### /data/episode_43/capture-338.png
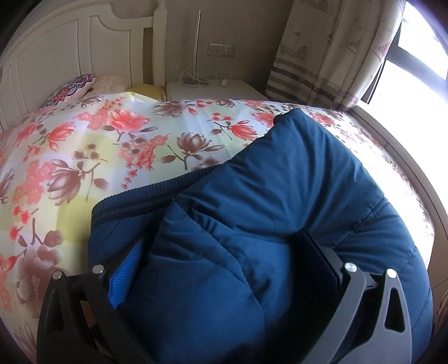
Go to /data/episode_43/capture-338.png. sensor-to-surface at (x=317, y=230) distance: 11 centimetres.
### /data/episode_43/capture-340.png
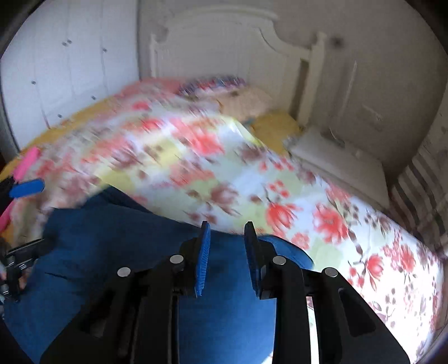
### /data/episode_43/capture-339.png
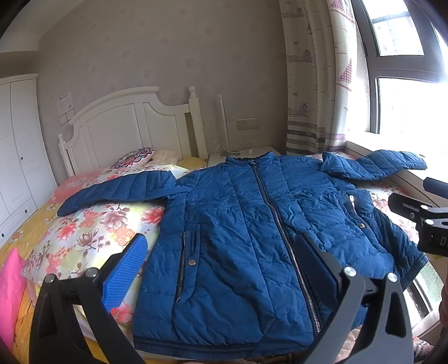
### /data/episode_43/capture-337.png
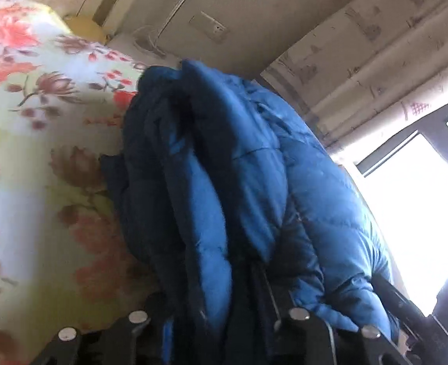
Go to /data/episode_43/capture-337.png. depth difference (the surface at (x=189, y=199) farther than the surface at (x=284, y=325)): 4 centimetres.
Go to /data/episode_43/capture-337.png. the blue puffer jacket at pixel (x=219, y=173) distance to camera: 12 centimetres.
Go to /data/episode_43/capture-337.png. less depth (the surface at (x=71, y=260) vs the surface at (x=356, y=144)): The surface at (x=71, y=260).
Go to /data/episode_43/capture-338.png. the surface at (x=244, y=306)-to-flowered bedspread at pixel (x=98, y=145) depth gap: 13 centimetres.
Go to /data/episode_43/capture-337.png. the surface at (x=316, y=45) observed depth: 83 centimetres.
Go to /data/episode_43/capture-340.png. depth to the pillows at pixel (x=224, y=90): 81 centimetres.
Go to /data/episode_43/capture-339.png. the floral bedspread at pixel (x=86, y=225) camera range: 36 centimetres.
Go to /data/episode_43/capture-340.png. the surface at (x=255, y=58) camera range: 86 centimetres.
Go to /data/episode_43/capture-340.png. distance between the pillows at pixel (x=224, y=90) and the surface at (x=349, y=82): 70 centimetres.
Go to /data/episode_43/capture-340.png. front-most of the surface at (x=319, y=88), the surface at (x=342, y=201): The surface at (x=342, y=201).
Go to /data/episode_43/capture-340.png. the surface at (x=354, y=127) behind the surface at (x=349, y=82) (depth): 13 centimetres.
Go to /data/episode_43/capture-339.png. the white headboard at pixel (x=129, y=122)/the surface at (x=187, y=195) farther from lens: The white headboard at pixel (x=129, y=122).
